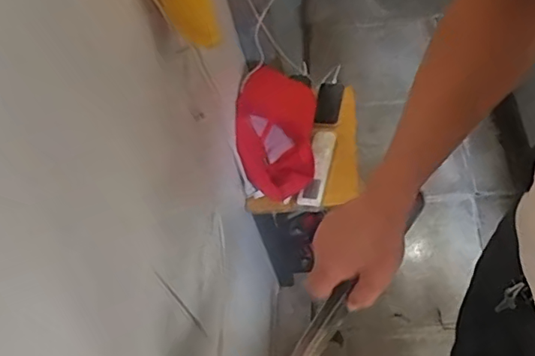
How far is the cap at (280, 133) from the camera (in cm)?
118.7
